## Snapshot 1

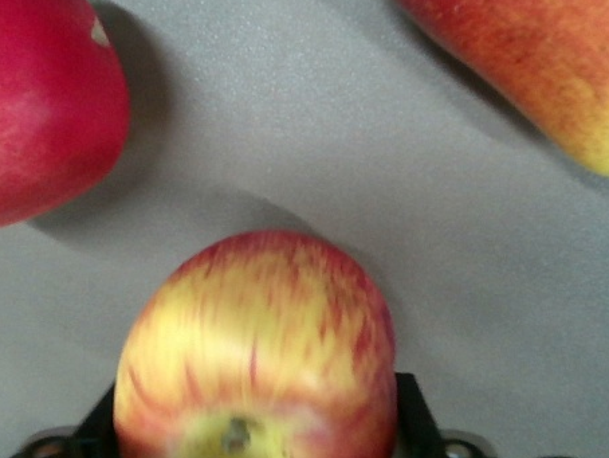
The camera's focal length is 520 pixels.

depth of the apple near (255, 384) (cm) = 10.7
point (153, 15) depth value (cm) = 16.1
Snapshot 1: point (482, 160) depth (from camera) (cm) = 15.7
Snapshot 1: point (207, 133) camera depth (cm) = 16.5
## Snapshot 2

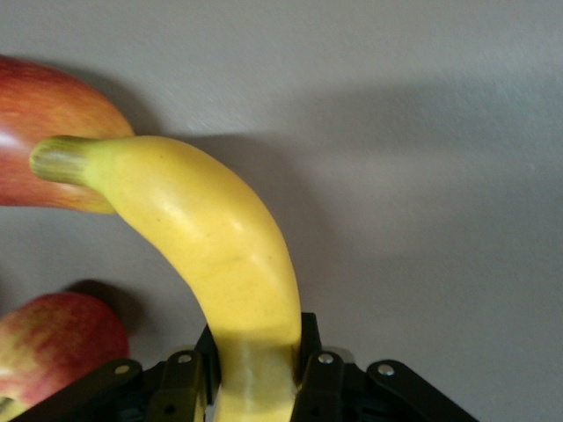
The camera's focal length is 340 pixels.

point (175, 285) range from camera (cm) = 19.6
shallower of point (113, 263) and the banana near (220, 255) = banana near (220, 255)
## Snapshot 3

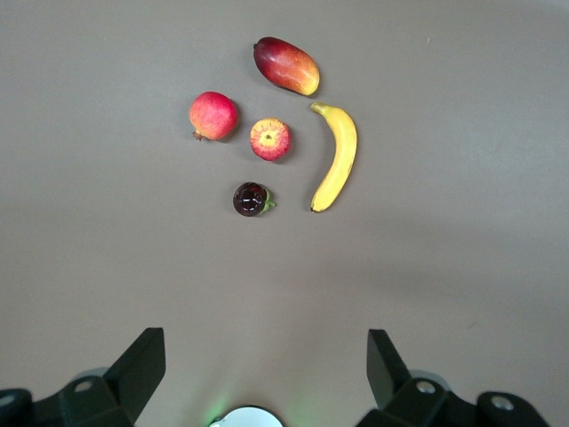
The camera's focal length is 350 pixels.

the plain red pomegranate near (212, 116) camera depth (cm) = 56.4
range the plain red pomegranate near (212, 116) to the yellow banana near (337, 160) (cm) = 22.1
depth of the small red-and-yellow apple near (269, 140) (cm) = 56.8
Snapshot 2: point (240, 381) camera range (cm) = 12.5
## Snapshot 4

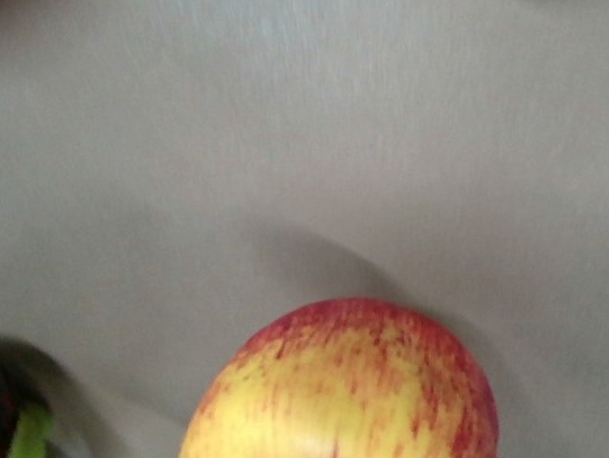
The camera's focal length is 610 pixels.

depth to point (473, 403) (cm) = 11.2
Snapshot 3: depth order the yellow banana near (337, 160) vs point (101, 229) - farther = point (101, 229)
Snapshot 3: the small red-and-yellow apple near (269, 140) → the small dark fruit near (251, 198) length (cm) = 10.7
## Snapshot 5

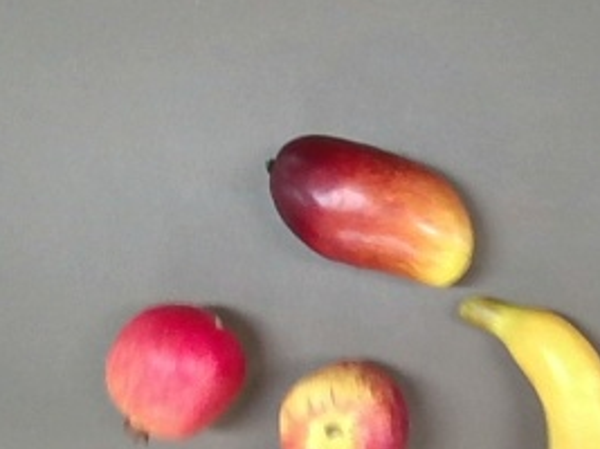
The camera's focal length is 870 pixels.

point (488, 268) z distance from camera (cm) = 49.8
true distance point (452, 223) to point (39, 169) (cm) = 27.9
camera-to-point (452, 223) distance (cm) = 46.5
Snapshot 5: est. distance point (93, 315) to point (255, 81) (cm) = 18.3
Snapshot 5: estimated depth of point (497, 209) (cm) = 49.7
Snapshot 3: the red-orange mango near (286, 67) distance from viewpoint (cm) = 55.7
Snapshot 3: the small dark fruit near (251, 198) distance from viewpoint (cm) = 60.3
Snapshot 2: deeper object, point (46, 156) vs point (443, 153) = point (443, 153)
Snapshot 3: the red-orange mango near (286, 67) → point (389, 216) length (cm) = 31.9
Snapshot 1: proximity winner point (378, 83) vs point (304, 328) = point (304, 328)
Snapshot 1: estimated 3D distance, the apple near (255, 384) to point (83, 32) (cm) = 8.9
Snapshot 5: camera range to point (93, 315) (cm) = 57.0
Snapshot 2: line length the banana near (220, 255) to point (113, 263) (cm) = 11.6
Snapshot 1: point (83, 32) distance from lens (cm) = 11.9
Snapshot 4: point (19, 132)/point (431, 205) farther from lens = point (19, 132)
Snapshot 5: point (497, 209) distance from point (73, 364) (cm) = 29.1
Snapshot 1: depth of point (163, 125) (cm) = 16.7
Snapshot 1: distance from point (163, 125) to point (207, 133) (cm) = 1.5
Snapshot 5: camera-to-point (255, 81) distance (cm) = 54.0
